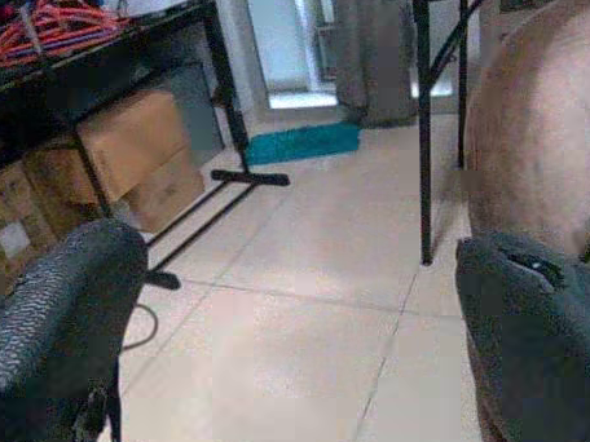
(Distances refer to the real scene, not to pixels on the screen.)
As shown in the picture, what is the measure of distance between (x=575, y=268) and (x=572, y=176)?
0.77 m

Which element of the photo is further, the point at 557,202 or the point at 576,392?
the point at 557,202

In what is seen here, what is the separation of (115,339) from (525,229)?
0.74m

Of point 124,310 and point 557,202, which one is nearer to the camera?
point 124,310

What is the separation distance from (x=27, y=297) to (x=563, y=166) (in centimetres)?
80.5

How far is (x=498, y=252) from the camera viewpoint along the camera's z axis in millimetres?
91

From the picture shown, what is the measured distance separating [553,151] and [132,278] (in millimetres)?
770

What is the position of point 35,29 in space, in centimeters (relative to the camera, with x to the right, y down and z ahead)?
(-66.0, -48.9, 128.7)

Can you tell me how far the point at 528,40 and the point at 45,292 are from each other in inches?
34.73

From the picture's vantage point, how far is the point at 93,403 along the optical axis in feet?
0.24

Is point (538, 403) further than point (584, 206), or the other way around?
point (584, 206)

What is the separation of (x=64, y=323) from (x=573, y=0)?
0.98 meters

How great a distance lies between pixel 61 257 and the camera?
76mm

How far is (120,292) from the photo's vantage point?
84 millimetres

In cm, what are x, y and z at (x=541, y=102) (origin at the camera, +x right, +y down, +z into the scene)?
(34.3, -16.6, 75.7)

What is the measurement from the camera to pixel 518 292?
8.2cm

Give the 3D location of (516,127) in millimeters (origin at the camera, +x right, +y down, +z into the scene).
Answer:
(303, -129, 742)

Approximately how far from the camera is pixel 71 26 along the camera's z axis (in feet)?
4.36

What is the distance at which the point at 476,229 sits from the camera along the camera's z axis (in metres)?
0.77

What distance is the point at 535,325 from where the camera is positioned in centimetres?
7.8

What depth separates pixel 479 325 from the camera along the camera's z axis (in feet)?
0.31
